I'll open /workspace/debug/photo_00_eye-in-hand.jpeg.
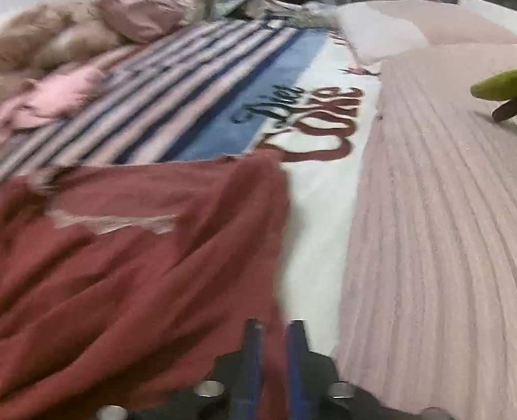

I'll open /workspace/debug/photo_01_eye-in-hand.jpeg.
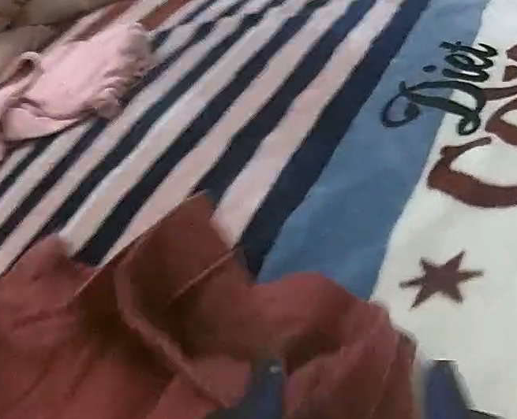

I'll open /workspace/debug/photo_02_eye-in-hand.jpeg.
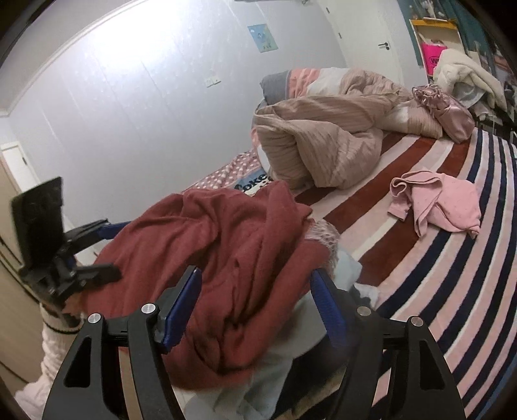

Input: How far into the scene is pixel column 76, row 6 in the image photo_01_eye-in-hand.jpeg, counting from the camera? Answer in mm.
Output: ~887 millimeters.
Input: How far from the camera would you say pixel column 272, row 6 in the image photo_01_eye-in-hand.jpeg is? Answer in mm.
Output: ~613 millimeters.
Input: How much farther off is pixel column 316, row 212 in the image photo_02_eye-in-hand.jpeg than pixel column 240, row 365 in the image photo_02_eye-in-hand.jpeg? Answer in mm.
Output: ~401 millimeters.
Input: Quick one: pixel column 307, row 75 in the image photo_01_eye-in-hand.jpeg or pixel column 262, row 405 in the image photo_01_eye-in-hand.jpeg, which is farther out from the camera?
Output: Pixel column 307, row 75 in the image photo_01_eye-in-hand.jpeg.
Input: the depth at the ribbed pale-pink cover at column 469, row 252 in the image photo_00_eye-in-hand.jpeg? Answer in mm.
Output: ~125 millimeters.
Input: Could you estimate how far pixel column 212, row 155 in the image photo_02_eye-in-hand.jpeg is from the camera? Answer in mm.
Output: ~1915 millimeters.
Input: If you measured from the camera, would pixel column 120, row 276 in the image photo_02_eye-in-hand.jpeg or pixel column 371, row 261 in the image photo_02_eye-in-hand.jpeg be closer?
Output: Pixel column 120, row 276 in the image photo_02_eye-in-hand.jpeg.
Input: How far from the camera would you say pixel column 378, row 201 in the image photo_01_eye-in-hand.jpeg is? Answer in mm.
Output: ~285 millimeters.
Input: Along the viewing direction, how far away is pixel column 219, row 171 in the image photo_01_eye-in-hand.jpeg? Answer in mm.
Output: ~365 millimeters.
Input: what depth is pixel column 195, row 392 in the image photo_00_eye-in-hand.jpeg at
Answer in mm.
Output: ~72 millimeters.
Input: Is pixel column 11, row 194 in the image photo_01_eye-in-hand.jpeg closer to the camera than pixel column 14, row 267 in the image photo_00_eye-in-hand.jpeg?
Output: Nope.
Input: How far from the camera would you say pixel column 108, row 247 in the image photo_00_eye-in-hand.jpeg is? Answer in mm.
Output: ~224 millimeters.
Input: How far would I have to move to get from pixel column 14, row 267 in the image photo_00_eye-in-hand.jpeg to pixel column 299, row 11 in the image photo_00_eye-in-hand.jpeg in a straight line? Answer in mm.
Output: ~1037 millimeters.
